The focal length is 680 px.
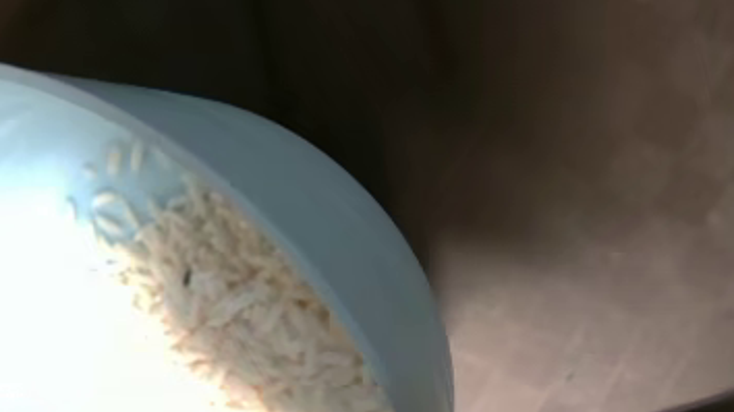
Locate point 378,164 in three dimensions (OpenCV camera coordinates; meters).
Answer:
(0.003, -0.009, 0.148)

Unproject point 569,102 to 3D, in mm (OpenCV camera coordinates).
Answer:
(43, -22, 141)

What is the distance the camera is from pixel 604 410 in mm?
152

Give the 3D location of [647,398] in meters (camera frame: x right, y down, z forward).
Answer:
(0.066, 0.045, 0.150)

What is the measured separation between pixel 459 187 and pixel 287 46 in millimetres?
47

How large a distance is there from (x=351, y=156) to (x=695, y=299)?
8.4 cm

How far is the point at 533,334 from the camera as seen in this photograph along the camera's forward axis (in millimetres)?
151

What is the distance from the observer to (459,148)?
5.73 inches

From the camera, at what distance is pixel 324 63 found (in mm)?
146

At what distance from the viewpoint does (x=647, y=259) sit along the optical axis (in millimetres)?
144

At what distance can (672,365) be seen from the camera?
14.8 centimetres

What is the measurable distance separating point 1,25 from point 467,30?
0.100 meters

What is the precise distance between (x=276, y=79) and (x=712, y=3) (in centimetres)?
9.2

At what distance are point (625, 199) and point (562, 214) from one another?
14 mm

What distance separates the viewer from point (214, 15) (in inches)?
5.79

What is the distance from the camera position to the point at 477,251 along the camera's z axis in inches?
5.87

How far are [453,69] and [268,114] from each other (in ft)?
0.135

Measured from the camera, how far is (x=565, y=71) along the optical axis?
0.140 metres
